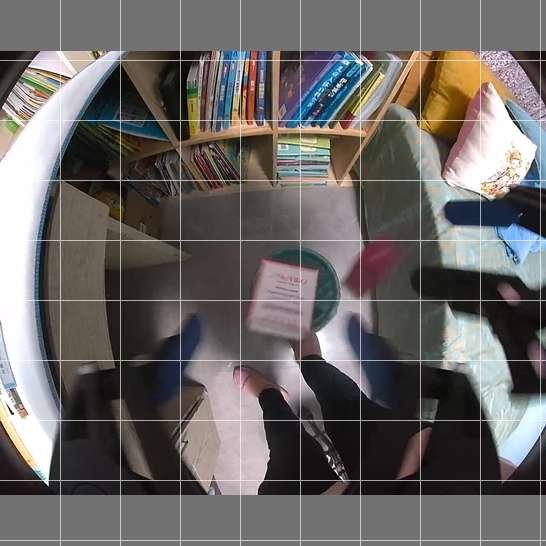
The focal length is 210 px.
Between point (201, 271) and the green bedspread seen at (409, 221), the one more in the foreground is the green bedspread seen at (409, 221).
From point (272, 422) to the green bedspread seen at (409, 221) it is 26.1 inches.
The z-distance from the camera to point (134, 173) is 23.3 inches.
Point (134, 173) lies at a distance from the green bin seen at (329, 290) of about 31.0 inches.
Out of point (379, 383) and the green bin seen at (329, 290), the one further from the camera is the green bin seen at (329, 290).
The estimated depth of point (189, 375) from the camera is 31.0 inches.
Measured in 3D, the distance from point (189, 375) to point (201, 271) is 18.7 inches.
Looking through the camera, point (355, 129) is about 19.4 inches away.
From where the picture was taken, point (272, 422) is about 16.4 inches away.
